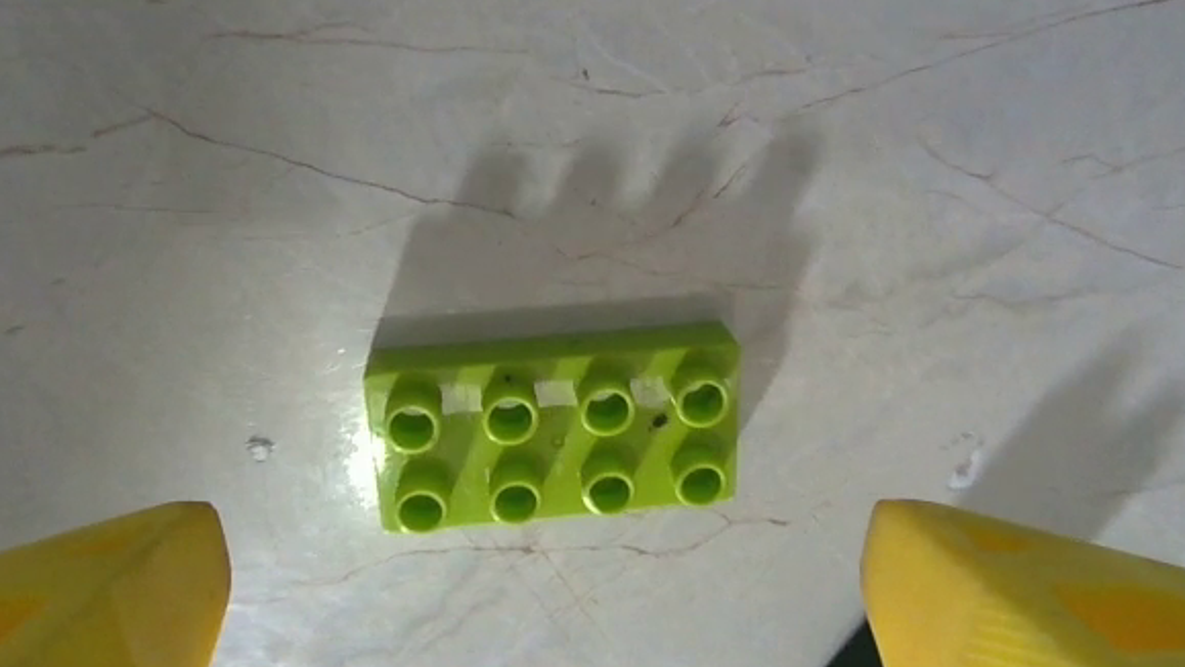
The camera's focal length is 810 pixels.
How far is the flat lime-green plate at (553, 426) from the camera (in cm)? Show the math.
Real size ≈ 3.3 cm
Edges: (548, 335), (566, 516)
Size in pixels = sqrt((566 - 548)^2 + (516 - 335)^2) = 182 px
Depth = focal length * real size / size in pixels = 810 * 3.3 / 182 = 14.7 cm
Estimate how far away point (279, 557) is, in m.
0.15
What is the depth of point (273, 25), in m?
0.12
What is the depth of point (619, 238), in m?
0.14
